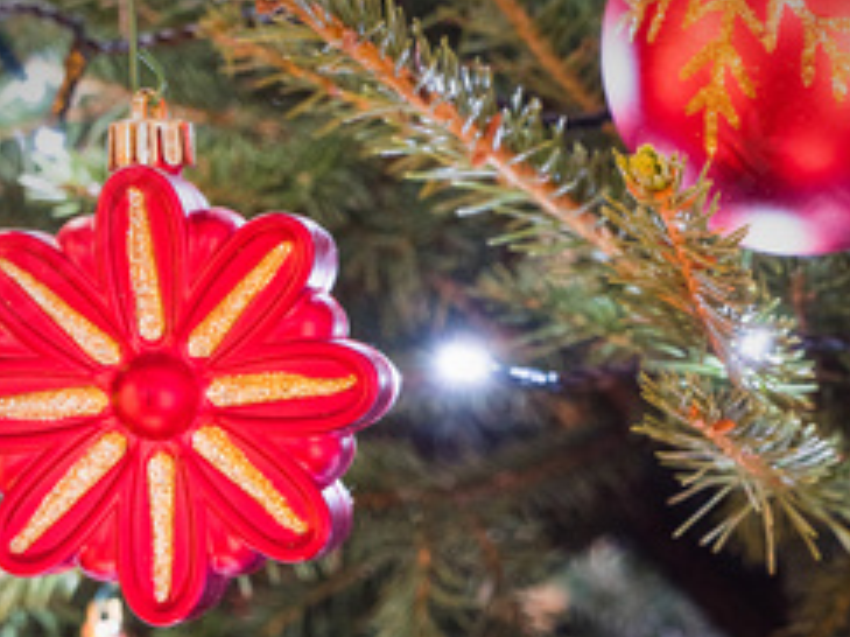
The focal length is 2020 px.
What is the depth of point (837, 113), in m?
0.414
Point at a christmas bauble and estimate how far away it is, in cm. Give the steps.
Location: (162, 393)
Opposite edges: (120, 124), (211, 600)
Size in the image = sqrt((211 - 120)**2 + (600 - 124)**2) = 485 px
Physical size ~ 11.1 cm
Distance from the camera = focal length * physical size / size in the image = 2020 * 11.1 / 485 = 46.2 cm
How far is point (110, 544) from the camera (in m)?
0.483
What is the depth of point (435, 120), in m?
0.429
